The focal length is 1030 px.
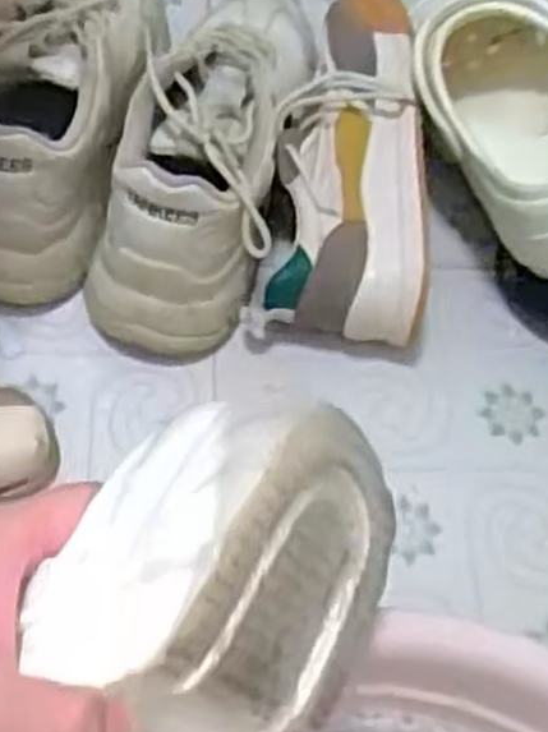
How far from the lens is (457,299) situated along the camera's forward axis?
2.259 feet

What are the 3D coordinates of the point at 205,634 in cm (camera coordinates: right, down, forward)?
(-2.1, 8.1, 31.0)

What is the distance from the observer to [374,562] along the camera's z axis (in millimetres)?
380

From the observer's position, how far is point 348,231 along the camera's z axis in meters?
0.605

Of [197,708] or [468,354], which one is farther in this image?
[468,354]

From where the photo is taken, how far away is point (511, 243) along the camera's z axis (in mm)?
620

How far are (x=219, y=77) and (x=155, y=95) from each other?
77mm

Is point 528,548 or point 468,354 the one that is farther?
point 468,354

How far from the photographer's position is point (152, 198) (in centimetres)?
57.4

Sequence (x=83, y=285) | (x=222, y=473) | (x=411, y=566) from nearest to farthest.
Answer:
(x=222, y=473)
(x=411, y=566)
(x=83, y=285)

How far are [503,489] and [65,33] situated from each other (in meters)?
0.395

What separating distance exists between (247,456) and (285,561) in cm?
3.9

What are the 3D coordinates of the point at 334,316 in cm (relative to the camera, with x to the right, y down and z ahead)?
(3.8, -3.2, 65.1)

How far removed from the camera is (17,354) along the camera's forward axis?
645 millimetres

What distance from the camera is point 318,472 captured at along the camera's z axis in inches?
13.64

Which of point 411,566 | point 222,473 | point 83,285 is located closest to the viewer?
point 222,473

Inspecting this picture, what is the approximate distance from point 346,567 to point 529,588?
26.0 centimetres

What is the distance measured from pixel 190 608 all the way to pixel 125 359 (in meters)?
0.358

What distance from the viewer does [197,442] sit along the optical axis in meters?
0.347

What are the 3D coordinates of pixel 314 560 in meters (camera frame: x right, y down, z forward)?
(0.014, 0.065, 0.349)

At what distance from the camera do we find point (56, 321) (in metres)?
0.656

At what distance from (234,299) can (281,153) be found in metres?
0.096
